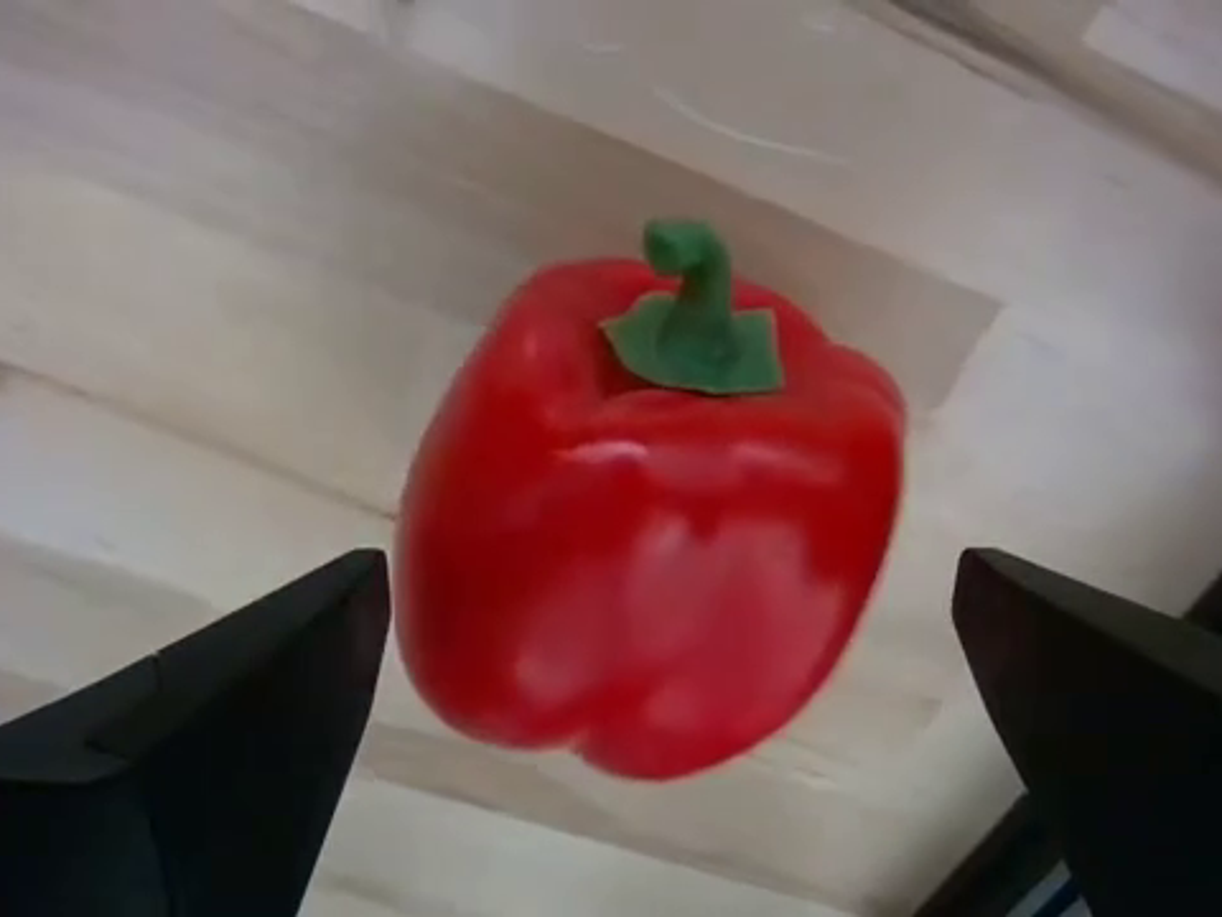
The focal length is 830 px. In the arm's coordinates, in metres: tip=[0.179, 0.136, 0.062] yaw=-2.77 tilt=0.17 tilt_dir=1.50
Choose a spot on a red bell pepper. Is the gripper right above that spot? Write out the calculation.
Red bell pepper: at (658, 513)
Going straight down, the gripper lands at: (696, 593)
Error right in the image ≈ -0.005 m
Error up in the image ≈ 0.012 m
Image right, in the arm's axes = (cos(yaw), sin(yaw)) = (cos(-2.77), sin(-2.77)) = (-0.932, -0.363)
Image up, in the arm's axes = (-sin(yaw), cos(yaw)) = (0.363, -0.932)
Move = error right × image right + error up × image up = -0.005 × (-0.932, -0.363) + 0.012 × (0.363, -0.932) = (0.009, -0.009) m
Target = tip + move = (0.179, 0.136) + (0.009, -0.009) = (0.188, 0.127) m
Distance to move = √(0.009² + (-0.009)²) = 0.013 m
Lined up (within 0.02 m)? 0.013 < 0.02, so yes
